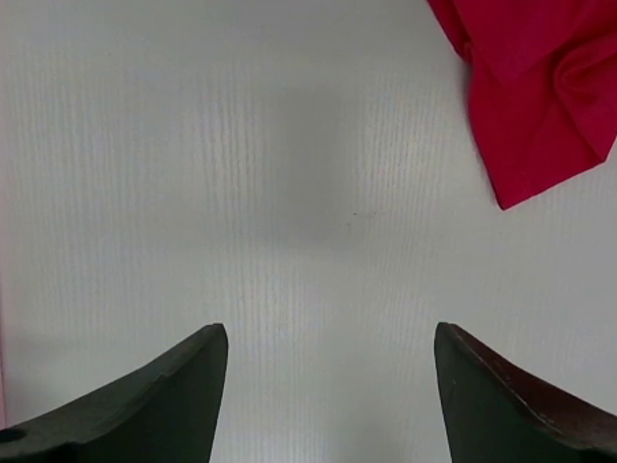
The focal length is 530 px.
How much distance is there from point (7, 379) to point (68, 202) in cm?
13.8

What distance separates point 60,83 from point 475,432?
316 mm

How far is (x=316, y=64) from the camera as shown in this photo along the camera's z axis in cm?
32.8

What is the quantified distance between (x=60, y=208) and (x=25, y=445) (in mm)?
306

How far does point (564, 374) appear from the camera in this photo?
1.232ft

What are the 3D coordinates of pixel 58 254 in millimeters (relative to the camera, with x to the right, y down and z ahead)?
(-163, 16, 353)

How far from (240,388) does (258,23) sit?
0.240 metres

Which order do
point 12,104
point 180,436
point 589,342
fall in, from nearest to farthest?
point 180,436 < point 12,104 < point 589,342

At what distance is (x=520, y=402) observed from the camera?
8.6 centimetres

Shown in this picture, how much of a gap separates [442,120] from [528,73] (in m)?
0.056

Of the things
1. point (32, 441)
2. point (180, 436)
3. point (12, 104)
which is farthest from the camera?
point (12, 104)

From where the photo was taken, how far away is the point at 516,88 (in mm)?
319

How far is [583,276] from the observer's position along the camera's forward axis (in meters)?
0.358

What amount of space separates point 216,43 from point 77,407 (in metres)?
0.275

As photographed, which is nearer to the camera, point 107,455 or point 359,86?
point 107,455

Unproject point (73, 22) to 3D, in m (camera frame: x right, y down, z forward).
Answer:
(-0.136, -0.120, 0.322)

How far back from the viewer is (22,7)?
320 mm

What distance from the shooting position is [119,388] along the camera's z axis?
97 mm

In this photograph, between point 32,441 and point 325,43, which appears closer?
point 32,441

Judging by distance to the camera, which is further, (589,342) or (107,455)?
(589,342)

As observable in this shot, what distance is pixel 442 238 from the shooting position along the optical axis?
352 mm

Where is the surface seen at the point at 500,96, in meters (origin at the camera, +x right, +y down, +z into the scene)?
(0.116, -0.081, 0.321)

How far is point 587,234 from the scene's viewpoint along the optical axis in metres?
0.352
